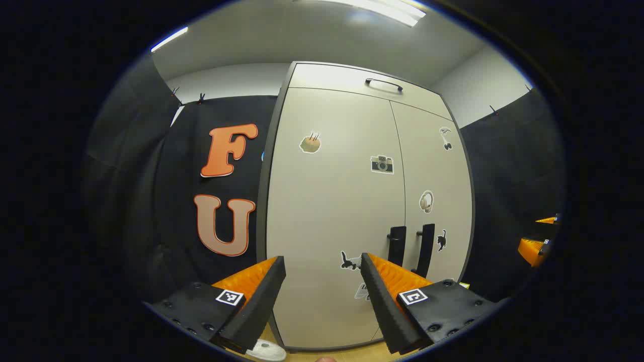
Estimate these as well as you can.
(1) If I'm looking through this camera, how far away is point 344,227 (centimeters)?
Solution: 26.6 cm
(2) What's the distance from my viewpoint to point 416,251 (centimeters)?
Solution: 26.7 cm
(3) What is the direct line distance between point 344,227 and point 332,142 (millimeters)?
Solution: 179 mm
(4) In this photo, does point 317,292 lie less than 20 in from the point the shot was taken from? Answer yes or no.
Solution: yes
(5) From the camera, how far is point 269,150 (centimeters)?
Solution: 27.7 cm
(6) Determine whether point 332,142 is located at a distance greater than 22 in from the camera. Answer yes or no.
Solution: no
